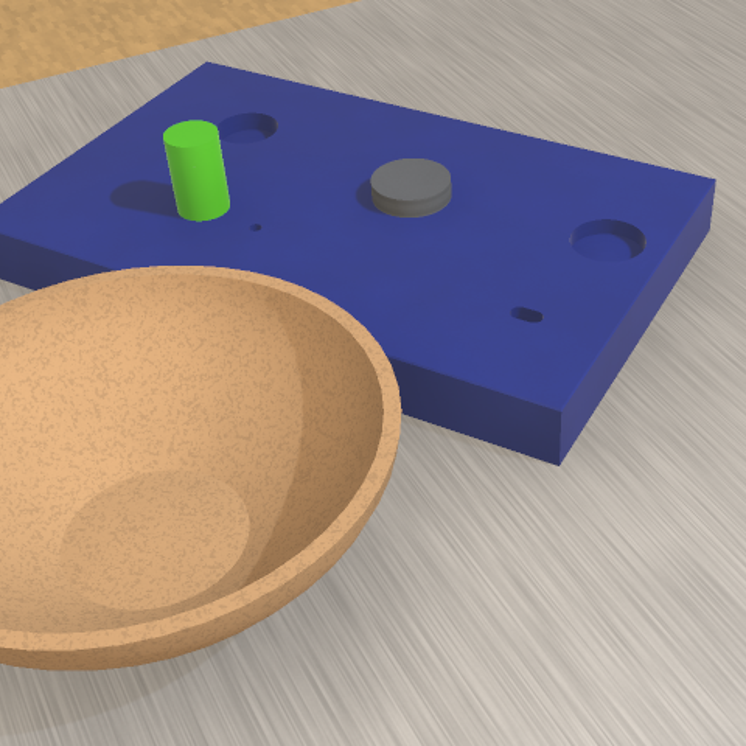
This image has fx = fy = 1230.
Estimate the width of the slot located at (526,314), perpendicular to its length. 0.006 m
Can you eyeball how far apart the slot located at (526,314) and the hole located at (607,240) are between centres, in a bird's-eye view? 0.048 m
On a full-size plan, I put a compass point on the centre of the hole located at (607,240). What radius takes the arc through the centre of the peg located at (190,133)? 0.138 m
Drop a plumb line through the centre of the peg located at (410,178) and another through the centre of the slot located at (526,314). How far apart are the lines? 0.077 m
